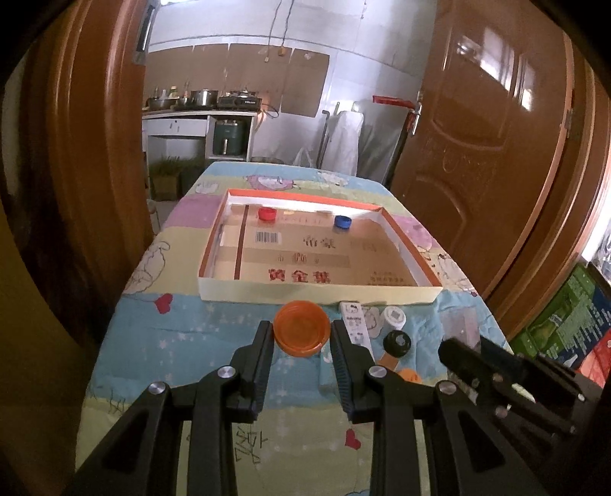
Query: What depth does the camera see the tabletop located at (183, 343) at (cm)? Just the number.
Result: 18.6
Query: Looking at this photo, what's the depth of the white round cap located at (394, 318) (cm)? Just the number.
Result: 24.5
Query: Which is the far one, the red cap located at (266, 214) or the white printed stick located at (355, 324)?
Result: red cap
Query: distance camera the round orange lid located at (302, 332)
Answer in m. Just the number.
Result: 0.117
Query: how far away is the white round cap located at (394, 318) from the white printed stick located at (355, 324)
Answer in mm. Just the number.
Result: 50
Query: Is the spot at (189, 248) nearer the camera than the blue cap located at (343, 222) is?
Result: yes
